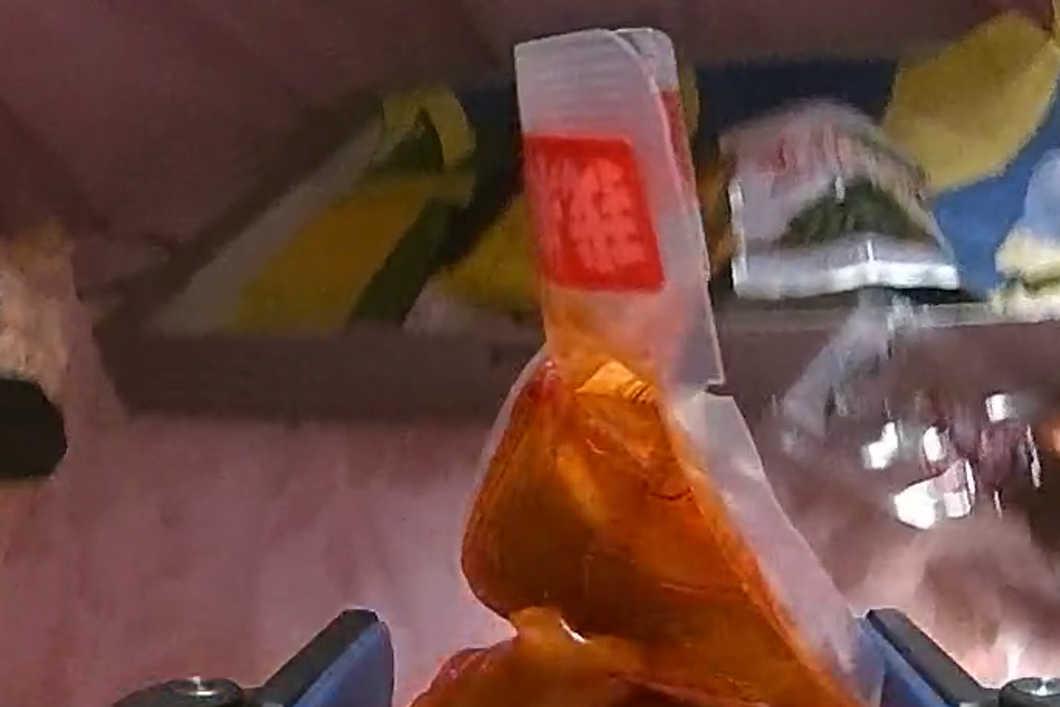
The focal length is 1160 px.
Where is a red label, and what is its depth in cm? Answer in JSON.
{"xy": [588, 194], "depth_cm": 12.5}
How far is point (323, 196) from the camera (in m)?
0.56
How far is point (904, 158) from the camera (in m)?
0.45
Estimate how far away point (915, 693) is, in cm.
10.6
